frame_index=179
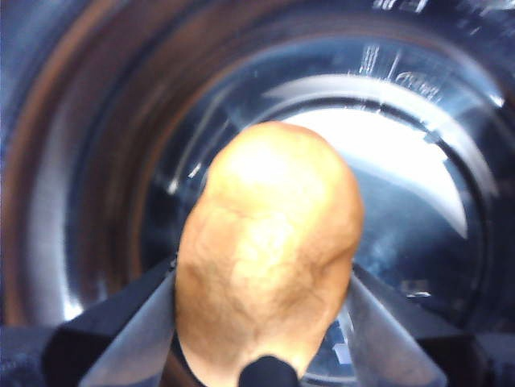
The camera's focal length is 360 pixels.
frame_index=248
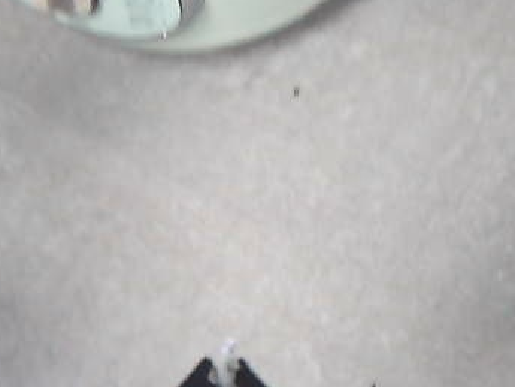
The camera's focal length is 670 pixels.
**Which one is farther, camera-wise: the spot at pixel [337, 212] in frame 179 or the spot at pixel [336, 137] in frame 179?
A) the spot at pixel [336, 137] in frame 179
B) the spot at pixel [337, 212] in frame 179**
A) the spot at pixel [336, 137] in frame 179

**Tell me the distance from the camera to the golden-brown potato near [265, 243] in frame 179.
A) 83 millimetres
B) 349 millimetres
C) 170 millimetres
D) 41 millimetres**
A) 83 millimetres

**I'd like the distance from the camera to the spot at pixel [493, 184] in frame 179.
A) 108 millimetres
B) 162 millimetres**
B) 162 millimetres

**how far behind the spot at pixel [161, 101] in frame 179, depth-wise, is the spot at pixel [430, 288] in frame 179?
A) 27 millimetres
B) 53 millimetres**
A) 27 millimetres

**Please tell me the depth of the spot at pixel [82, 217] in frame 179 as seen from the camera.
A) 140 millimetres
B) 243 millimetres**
A) 140 millimetres

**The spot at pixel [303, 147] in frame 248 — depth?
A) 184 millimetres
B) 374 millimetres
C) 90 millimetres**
B) 374 millimetres

